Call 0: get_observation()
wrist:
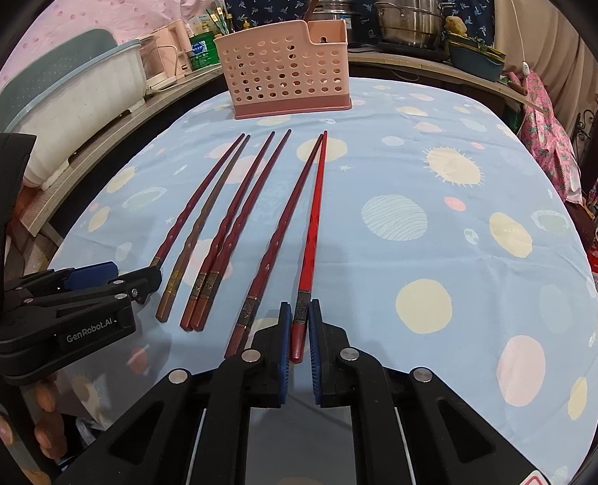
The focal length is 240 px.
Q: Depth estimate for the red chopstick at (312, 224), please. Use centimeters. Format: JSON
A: {"answer_cm": 16.4}
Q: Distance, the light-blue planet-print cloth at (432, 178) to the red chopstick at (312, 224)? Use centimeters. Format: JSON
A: {"answer_cm": 11.9}
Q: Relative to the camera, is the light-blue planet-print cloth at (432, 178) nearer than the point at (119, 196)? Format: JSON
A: {"answer": true}
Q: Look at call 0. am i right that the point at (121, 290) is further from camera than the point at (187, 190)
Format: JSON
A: {"answer": false}
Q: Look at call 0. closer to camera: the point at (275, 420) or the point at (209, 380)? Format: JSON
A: {"answer": "point at (209, 380)"}
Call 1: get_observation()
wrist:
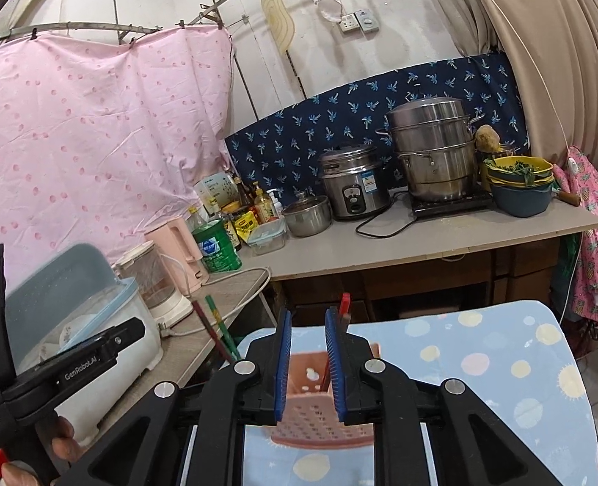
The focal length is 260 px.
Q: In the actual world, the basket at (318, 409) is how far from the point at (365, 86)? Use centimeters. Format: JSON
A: {"answer_cm": 112.6}
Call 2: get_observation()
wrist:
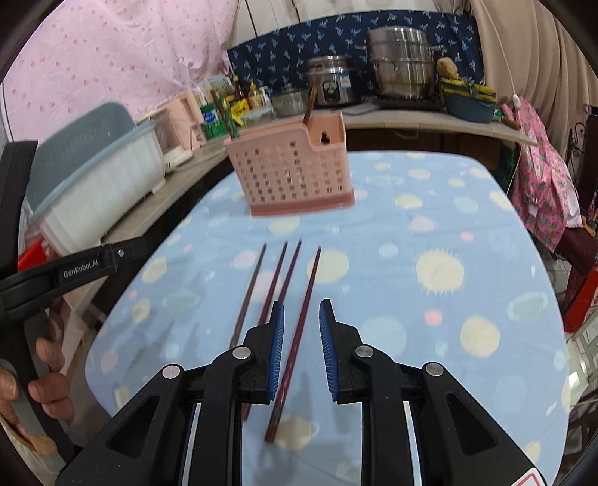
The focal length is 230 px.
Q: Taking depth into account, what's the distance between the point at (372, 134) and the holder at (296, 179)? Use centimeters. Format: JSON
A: {"answer_cm": 55.5}
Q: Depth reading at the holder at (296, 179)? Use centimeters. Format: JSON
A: {"answer_cm": 34.4}
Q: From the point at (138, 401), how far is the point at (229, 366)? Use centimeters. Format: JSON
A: {"answer_cm": 3.5}
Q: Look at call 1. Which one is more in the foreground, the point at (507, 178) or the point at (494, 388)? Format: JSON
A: {"answer": "point at (494, 388)"}
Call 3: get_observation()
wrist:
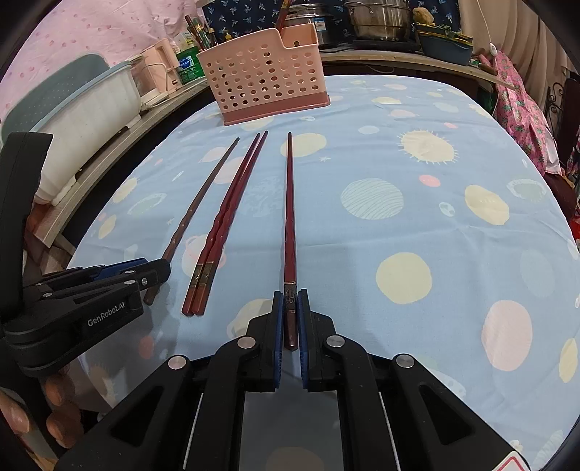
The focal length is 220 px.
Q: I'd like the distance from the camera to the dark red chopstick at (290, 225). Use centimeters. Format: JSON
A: {"answer_cm": 16.2}
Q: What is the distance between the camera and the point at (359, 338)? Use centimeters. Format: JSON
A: {"answer_cm": 10.7}
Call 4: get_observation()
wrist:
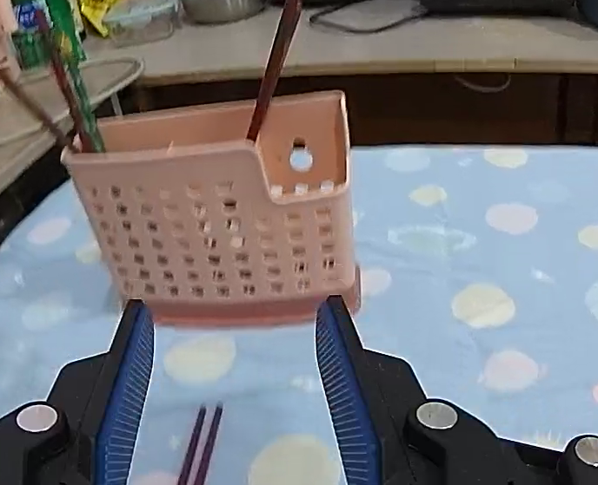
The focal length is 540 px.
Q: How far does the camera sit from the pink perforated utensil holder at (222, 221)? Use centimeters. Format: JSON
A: {"answer_cm": 33.7}
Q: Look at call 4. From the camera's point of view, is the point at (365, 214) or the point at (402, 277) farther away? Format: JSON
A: {"answer": "point at (365, 214)"}
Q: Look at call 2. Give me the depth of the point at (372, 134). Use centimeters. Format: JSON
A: {"answer_cm": 72.5}
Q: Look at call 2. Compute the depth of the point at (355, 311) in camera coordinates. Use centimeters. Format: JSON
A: {"answer_cm": 22.9}
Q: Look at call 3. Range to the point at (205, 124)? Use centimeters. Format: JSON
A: {"answer_cm": 37.9}
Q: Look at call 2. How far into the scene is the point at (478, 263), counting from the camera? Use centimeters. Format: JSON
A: {"answer_cm": 22.2}
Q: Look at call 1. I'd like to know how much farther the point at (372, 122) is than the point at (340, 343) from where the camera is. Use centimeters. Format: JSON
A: {"answer_cm": 92.2}
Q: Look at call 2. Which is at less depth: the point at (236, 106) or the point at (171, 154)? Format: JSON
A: {"answer": "point at (171, 154)"}
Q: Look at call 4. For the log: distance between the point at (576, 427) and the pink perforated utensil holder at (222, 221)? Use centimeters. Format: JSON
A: {"answer_cm": 25.5}
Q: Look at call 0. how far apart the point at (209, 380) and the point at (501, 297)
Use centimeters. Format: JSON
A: {"answer_cm": 16.5}
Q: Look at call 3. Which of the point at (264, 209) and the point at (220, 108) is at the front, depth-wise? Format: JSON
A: {"answer": "point at (264, 209)"}
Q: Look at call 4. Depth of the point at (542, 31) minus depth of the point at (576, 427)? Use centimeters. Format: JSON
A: {"answer_cm": 48.2}
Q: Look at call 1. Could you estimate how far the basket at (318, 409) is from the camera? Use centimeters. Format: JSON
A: {"answer_cm": 23.8}
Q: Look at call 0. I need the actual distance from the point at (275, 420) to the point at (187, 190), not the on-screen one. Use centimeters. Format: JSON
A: {"answer_cm": 22.1}
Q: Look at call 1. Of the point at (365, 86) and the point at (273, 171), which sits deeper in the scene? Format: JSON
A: {"answer": "point at (273, 171)"}
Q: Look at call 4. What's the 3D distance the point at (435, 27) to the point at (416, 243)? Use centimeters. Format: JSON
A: {"answer_cm": 52.3}
